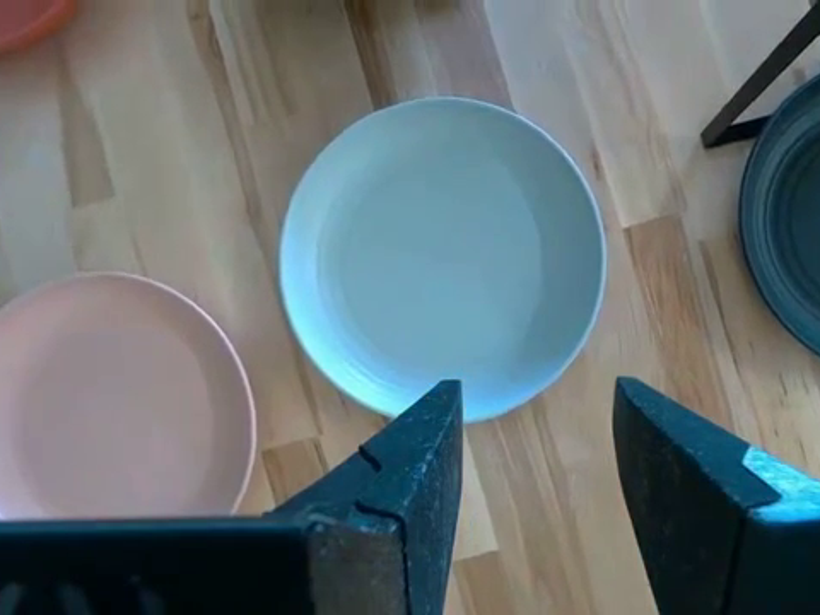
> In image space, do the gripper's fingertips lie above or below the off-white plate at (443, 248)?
Below.
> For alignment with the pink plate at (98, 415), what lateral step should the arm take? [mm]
Left: 270 mm.
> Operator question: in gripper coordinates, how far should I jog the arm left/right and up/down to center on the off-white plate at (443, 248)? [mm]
Left: 41 mm; down: 34 mm.
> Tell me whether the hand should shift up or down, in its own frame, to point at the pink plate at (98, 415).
Down.
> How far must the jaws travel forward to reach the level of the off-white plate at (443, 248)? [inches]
About 10.0 in.
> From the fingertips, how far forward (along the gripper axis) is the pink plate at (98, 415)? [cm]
About 21.8 cm.
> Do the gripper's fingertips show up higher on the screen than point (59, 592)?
Yes.
